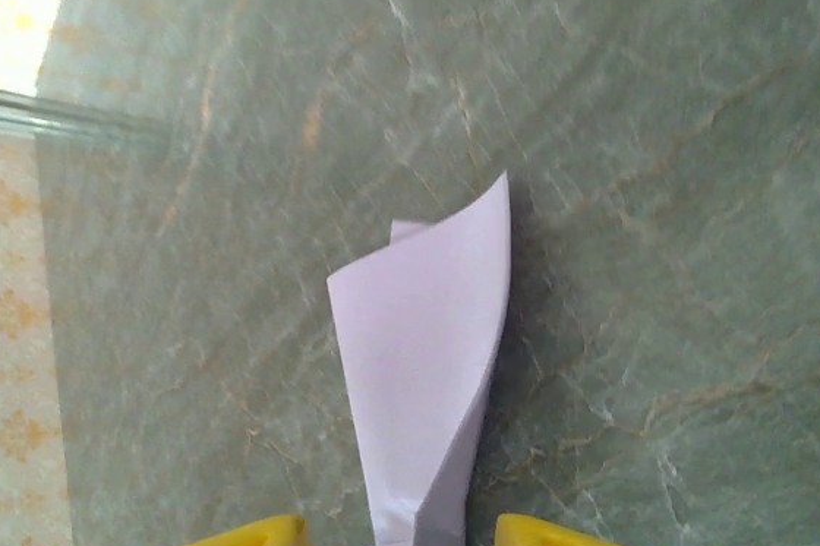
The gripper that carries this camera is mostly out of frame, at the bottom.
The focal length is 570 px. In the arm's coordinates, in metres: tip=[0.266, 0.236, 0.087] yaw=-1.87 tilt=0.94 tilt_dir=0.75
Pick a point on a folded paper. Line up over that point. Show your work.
Folded paper: pixel (432, 347)
Where the gripper would land: (633, 461)
Offset right in the image: about -0.065 m
Offset up in the image: about 0.025 m
Image right, in the arm's axes = (cos(yaw), sin(yaw)) = (cos(-1.87), sin(-1.87)) = (-0.295, -0.956)
Image up, in the arm's axes = (-sin(yaw), cos(yaw)) = (0.956, -0.295)
Move = offset right * image right + offset up * image up = -0.065 * (-0.295, -0.956) + 0.025 * (0.956, -0.295) = (0.043, 0.055) m
New position = tip + move = (0.266, 0.236) + (0.043, 0.055) = (0.309, 0.291) m
Length of the move = sqrt(0.043^2 + 0.055^2) = 0.070 m
Lined up to begin with (within 0.02 m)? 0.070 >= 0.02, so no
